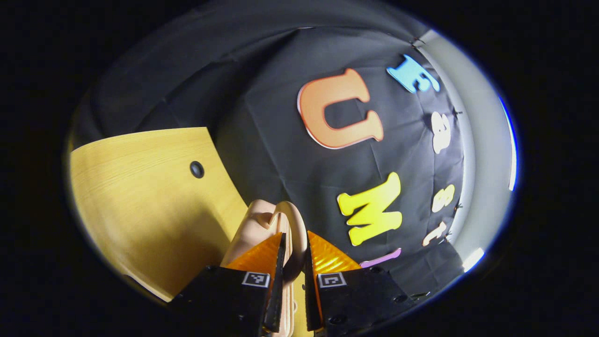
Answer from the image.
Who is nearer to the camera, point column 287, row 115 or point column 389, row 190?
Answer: point column 287, row 115
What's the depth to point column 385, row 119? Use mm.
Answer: 425mm
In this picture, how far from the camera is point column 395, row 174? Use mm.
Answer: 489mm
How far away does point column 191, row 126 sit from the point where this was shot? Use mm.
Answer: 387mm
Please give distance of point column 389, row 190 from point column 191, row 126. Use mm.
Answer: 778mm
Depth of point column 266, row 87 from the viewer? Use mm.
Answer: 362mm
